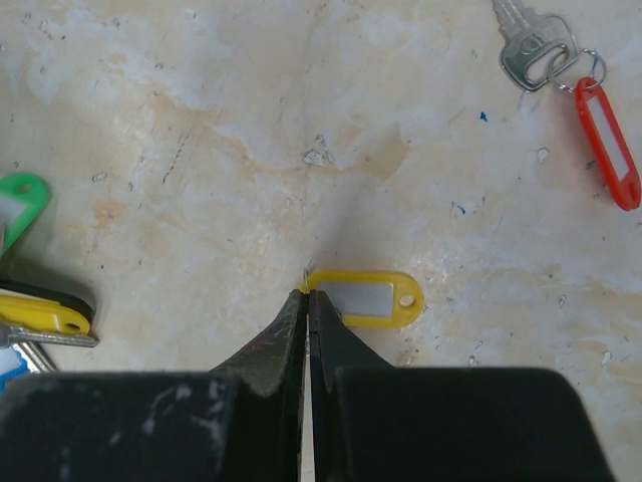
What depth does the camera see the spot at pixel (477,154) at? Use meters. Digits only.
0.145
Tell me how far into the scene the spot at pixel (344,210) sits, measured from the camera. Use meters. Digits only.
0.151
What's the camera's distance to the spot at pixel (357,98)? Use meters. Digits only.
0.144
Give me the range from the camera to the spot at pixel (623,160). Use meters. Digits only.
0.137
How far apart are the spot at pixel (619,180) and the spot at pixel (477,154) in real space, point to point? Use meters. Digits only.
0.047
